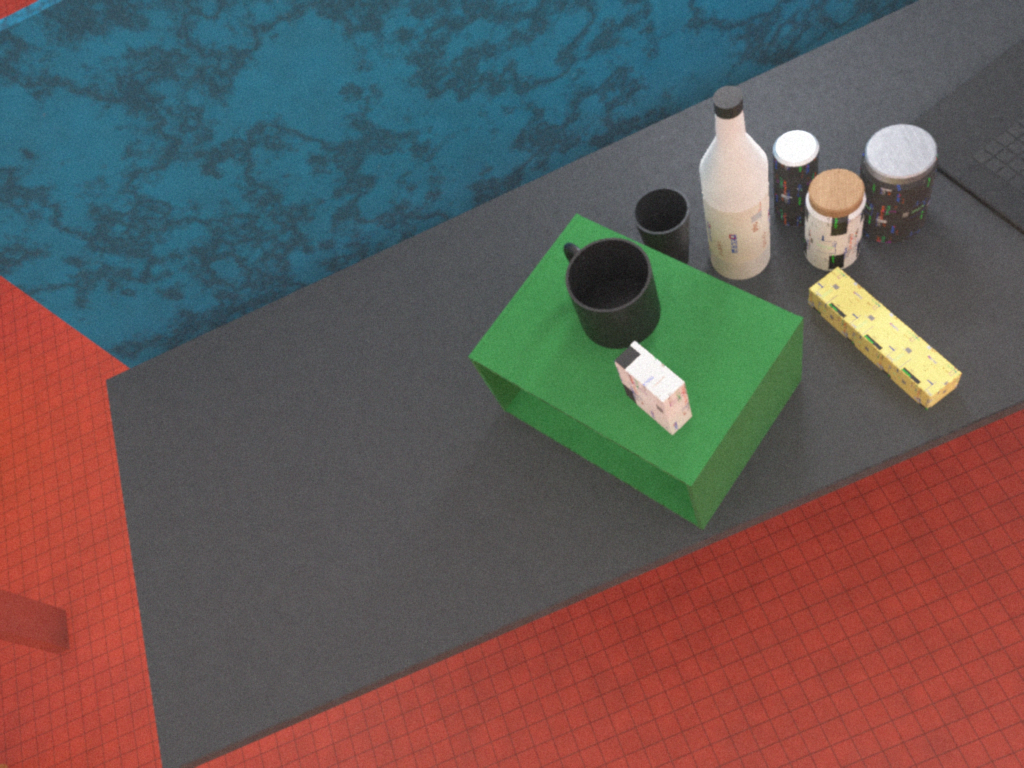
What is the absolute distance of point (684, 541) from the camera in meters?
1.09

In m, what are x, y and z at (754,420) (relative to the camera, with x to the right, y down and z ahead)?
(0.269, 0.041, 1.042)

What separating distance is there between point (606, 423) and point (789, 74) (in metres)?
0.65

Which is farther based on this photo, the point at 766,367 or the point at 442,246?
the point at 442,246

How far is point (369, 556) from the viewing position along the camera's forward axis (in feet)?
3.89

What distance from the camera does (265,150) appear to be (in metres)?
1.26

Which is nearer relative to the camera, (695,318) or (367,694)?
(695,318)

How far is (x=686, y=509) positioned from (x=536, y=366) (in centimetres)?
24.6

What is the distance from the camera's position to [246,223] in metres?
1.36

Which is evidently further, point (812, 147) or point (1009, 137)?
point (1009, 137)

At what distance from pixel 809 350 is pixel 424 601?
1.844 feet

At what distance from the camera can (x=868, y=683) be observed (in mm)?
1819

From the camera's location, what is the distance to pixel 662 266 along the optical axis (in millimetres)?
1075

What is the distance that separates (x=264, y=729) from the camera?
112.5 cm

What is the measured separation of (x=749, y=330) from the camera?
3.324 ft

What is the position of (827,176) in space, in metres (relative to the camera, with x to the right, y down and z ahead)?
(0.369, -0.243, 1.098)

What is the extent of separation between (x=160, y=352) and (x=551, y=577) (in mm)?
801
